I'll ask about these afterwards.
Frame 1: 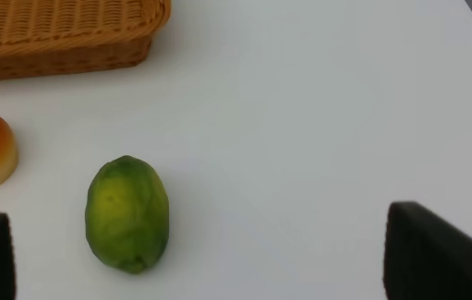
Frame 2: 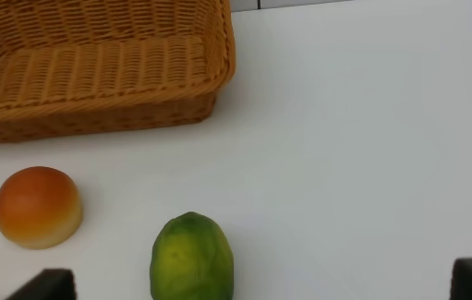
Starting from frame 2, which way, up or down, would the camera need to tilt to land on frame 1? Down.
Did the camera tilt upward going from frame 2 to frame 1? No.
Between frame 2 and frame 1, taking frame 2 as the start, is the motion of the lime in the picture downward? No.
